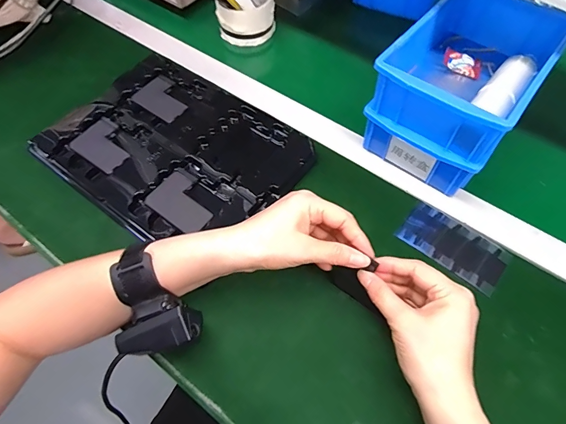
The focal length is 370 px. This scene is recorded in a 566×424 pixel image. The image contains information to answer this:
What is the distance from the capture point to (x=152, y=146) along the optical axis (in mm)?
447

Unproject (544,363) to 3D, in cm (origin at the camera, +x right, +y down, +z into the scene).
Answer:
(23.7, 13.7, 33.2)

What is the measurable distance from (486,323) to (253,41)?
19.36 inches

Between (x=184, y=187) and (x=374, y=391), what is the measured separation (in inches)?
11.25

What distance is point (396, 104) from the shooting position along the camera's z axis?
0.371 metres

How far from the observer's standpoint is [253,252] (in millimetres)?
297

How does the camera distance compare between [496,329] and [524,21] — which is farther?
[524,21]

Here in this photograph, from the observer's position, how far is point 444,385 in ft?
0.841

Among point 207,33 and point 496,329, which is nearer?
point 496,329

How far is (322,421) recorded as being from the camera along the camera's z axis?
12.28 inches

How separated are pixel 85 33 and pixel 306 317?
21.19 inches

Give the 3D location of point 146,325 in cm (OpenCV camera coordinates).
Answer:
(-11.5, 9.5, 30.9)

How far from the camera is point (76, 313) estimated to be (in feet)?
1.000

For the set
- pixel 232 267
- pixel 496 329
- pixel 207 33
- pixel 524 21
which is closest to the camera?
pixel 232 267

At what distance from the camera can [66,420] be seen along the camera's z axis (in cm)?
64.2

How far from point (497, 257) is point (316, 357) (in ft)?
0.709

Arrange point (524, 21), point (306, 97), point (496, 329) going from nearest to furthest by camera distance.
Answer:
point (496, 329)
point (524, 21)
point (306, 97)

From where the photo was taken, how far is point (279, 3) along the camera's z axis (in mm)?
580

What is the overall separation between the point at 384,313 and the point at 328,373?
0.277 feet

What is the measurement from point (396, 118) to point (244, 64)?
316 mm

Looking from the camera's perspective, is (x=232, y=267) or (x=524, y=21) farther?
(x=524, y=21)

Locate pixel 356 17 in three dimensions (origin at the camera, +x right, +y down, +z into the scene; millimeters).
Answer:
(135, -358, 674)

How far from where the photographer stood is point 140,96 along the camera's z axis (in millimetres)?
494
